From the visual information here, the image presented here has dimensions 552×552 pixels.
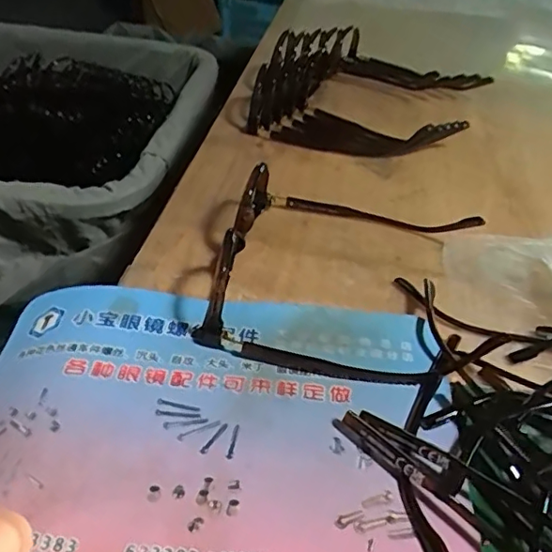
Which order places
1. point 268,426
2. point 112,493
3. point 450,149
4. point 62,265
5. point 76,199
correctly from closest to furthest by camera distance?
point 112,493
point 268,426
point 450,149
point 76,199
point 62,265

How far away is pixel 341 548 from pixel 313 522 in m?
0.015

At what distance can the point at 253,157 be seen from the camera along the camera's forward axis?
0.456 metres

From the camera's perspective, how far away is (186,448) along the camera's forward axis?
0.840 feet

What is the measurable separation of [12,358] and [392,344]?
204mm

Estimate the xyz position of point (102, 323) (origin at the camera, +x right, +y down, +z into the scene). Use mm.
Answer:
(-94, 26, 306)

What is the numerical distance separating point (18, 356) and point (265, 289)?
14.2 cm

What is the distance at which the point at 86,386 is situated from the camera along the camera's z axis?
0.907 feet

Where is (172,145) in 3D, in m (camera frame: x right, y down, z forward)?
(-0.127, -0.160, 0.694)

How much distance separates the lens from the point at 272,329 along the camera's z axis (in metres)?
0.314

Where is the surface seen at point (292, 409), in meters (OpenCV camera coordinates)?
(0.008, 0.065, 0.276)

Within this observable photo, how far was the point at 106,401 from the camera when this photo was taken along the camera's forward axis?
0.271 meters

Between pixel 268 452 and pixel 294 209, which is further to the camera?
pixel 294 209

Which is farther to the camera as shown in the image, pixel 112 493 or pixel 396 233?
pixel 396 233

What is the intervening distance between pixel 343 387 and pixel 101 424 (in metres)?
0.117

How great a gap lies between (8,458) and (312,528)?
13.4cm

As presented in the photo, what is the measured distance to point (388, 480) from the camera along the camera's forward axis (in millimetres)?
251

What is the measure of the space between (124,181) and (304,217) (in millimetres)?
288

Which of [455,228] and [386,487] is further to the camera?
[455,228]

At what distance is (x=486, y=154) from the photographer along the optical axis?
0.462 meters

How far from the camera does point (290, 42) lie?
0.533 m

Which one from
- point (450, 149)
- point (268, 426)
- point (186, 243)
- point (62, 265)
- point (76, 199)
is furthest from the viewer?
point (62, 265)

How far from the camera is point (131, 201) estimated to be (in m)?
0.615
